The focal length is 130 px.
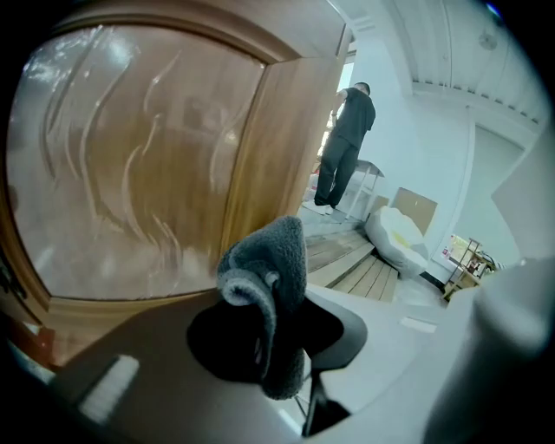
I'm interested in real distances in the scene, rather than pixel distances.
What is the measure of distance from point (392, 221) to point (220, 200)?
186.4 cm

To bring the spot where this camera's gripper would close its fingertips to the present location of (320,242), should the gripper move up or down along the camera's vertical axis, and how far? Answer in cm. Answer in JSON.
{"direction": "down", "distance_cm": 11.4}

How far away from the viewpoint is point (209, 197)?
0.242 ft

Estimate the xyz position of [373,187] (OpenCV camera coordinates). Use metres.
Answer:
(1.457, -0.471, 1.693)

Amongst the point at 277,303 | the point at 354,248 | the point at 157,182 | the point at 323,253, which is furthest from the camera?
the point at 354,248

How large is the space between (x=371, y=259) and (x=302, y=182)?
1.357m

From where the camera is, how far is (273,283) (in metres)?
0.084

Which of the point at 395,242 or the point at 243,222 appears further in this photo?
the point at 395,242

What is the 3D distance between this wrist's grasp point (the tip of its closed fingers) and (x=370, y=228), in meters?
1.598

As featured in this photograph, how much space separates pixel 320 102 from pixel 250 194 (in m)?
0.086

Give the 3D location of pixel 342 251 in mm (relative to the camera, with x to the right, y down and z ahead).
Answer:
(474, 239, 868)

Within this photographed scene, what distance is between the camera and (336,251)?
0.843 meters

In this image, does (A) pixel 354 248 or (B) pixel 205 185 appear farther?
(A) pixel 354 248

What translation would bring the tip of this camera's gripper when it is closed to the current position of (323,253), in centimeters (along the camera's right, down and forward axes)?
(27.3, 16.0, 65.1)

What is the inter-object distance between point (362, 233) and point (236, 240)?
1.797m

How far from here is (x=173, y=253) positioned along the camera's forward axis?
2.87 inches

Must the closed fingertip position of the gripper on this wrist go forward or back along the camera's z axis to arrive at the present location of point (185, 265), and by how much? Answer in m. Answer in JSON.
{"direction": "back", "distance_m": 0.029}

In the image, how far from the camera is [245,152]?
7.1cm

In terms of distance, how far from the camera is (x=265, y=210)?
0.093 m

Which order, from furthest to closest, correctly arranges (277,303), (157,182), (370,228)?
(370,228), (277,303), (157,182)

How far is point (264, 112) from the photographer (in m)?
0.064

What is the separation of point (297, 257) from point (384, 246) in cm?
146.9

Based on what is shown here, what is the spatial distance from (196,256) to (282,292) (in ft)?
0.217

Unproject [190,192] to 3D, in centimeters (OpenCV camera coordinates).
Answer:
(-4.9, -1.5, 6.6)

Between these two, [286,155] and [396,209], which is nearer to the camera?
[286,155]

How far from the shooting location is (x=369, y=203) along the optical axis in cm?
176.8

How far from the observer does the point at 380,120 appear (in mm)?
1592
